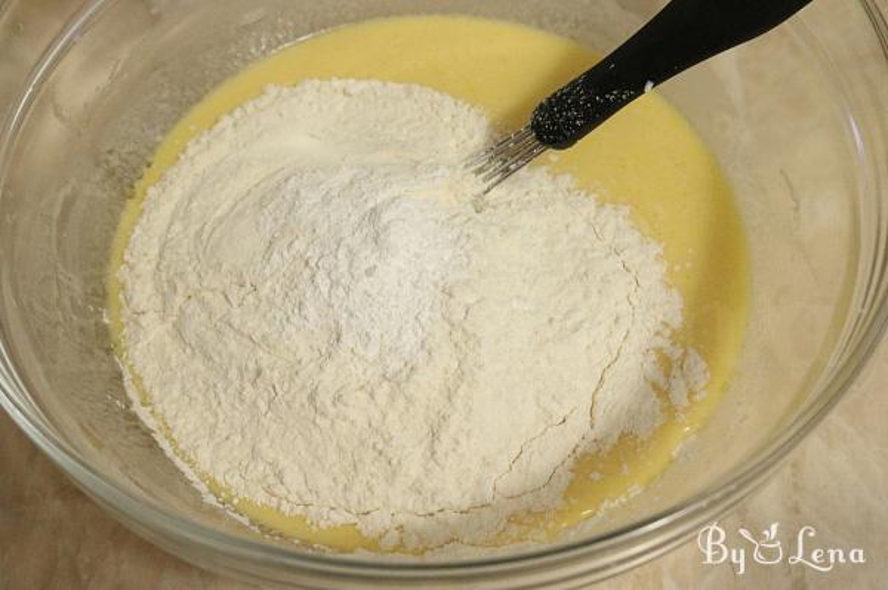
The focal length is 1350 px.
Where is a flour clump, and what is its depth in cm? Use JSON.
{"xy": [391, 315], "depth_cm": 40.2}
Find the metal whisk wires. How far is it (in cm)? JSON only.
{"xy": [505, 158], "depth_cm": 44.2}
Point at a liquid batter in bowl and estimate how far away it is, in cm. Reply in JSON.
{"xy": [598, 167], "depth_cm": 46.5}
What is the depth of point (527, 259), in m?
0.42
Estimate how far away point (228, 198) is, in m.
0.44
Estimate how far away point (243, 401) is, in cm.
40.4
